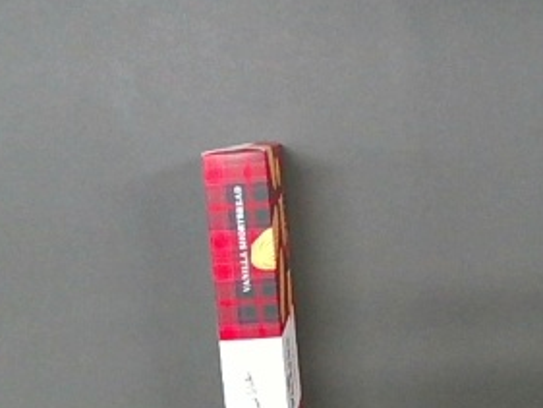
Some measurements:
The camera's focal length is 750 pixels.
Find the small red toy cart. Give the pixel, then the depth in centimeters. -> can't see any small red toy cart
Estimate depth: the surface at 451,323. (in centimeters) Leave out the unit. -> 55.0
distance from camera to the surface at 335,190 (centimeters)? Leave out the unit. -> 54.4
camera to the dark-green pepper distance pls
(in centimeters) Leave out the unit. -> dark-green pepper not visible
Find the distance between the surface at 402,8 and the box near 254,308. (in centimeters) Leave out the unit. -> 23.3
